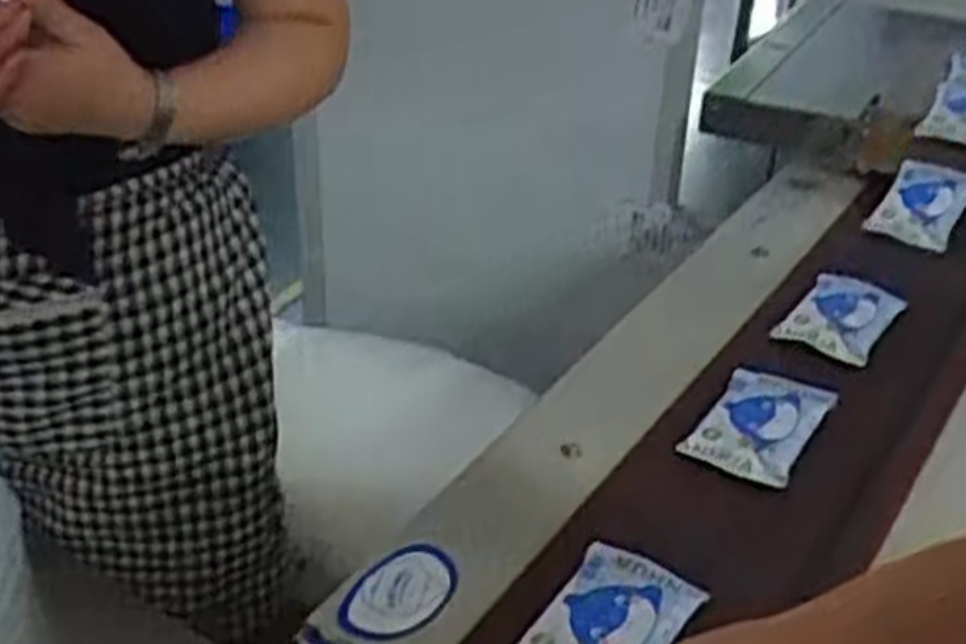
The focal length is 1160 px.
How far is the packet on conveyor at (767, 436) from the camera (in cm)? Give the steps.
Edge pixels: (677, 442), (785, 488)
True size ~ 9.9 cm
Apparent size = sqrt((785 - 677)**2 + (488 - 442)**2) = 117 px
Distance = focal length * true size / apparent size = 1160 * 9.9 / 117 = 98.2 cm
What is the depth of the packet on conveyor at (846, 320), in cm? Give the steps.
Edge pixels: (769, 336), (906, 302)
True size ~ 13.8 cm
Apparent size = sqrt((906 - 769)**2 + (336 - 302)**2) = 141 px
Distance = focal length * true size / apparent size = 1160 * 13.8 / 141 = 113.5 cm
